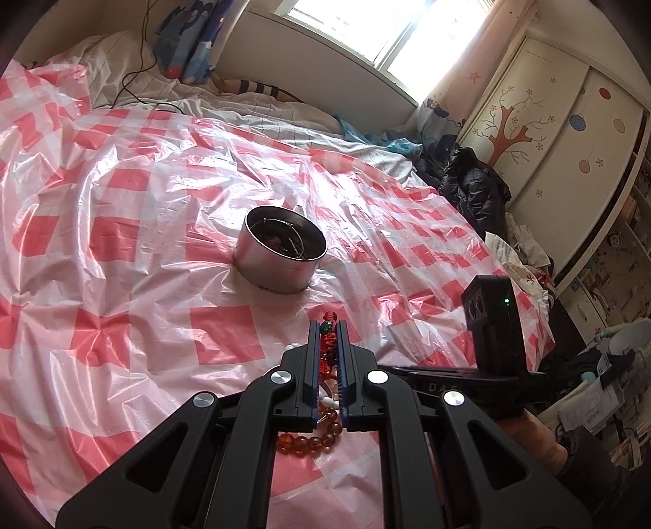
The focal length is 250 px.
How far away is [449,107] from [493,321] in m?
1.52

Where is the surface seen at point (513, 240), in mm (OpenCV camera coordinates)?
(976, -128, 1014)

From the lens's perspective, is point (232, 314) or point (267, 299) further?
point (267, 299)

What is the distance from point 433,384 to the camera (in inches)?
5.56

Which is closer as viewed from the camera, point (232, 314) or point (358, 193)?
point (232, 314)

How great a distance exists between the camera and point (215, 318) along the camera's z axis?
19.9 cm

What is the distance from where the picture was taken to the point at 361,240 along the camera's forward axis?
0.42 meters

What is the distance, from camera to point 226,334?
194 mm

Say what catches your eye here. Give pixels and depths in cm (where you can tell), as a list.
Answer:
- red string bracelet [328,346]
- round metal tin [285,254]
- wardrobe [541,134]
- pink-checked plastic sheet [143,252]: 19.8 cm

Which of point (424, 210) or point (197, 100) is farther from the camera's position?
point (424, 210)

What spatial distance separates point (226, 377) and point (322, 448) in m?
0.09

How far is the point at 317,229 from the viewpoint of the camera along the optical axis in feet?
1.01

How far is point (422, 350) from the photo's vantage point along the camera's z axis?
278mm

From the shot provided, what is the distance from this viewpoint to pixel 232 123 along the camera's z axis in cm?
61.1

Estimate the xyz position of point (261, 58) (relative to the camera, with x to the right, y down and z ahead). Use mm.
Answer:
(-266, -882, 775)

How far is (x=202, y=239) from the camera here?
251 millimetres

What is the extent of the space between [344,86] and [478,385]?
4.373ft

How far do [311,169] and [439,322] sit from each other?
18.02 inches
